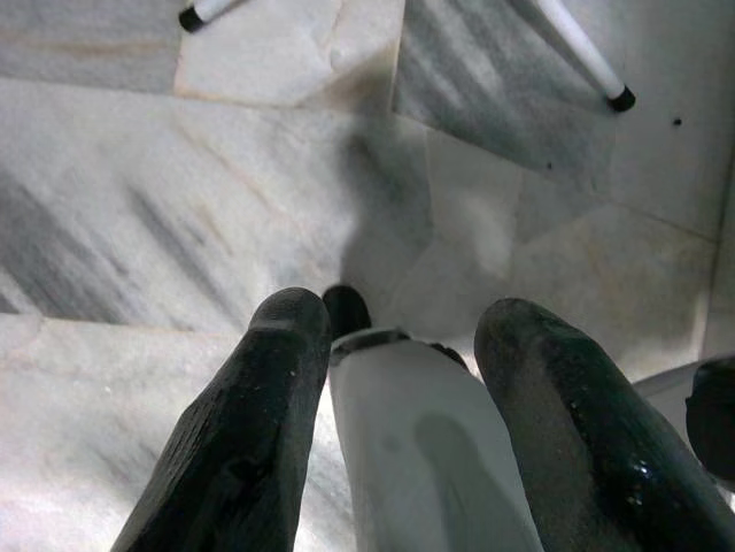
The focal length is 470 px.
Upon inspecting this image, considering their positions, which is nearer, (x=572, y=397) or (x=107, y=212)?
(x=572, y=397)

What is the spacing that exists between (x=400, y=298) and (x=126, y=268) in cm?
37.5

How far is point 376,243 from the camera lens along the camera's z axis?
0.651 m

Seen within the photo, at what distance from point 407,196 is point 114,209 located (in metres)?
0.398

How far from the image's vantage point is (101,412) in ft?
2.068

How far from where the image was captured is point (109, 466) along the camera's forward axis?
634 mm

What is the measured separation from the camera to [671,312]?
689mm

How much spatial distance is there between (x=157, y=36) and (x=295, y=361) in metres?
0.683

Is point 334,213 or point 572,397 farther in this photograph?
point 334,213

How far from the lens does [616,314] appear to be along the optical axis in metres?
0.683

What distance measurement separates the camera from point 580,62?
2.189 ft

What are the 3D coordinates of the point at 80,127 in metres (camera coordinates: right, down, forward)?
(-0.393, -0.195, 0.614)

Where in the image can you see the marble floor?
[139, 196]

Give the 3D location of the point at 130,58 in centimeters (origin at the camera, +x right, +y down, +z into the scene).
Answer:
(-32.2, -28.2, 60.5)

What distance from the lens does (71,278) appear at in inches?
24.59

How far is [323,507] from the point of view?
65.2cm

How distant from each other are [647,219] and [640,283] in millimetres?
95
